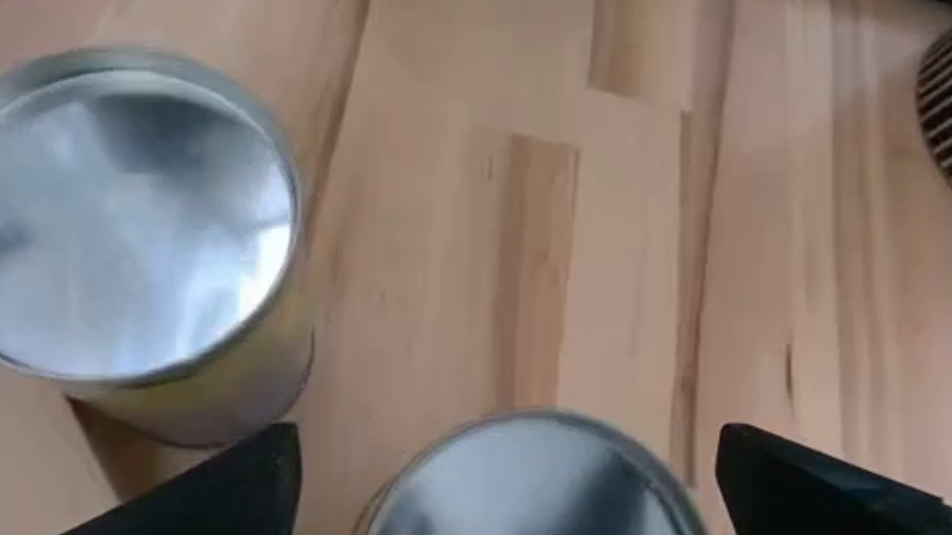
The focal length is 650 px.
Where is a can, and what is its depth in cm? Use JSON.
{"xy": [102, 223], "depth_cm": 12.2}
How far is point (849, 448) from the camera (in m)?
0.24
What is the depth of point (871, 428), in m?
0.25
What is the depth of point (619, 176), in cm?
25.8
